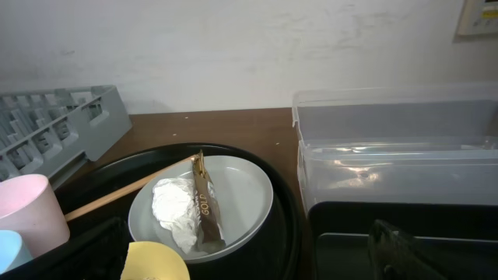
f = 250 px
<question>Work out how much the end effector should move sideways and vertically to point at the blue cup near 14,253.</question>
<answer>20.0 cm to the left, 10.8 cm down.</answer>
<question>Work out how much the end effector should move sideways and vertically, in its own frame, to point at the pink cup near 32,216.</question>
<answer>21.9 cm to the left, 10.7 cm down.</answer>
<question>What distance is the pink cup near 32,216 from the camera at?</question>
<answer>25.5 cm.</answer>
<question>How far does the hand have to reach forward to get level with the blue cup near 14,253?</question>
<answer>8.2 cm.</answer>
